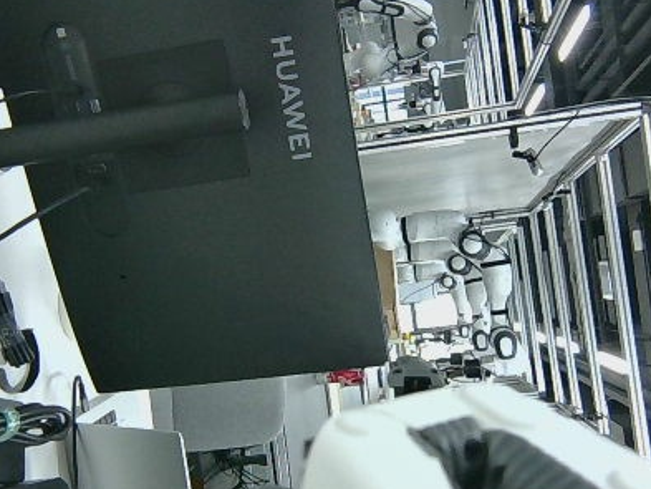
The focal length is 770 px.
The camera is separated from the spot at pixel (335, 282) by 0.721 m.
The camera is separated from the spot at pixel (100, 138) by 0.626 m.
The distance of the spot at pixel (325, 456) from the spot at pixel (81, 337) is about 0.737 m.
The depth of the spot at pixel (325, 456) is 0.098 m.
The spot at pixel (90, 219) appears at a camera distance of 0.747 m.
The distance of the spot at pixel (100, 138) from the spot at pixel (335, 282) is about 0.243 m.
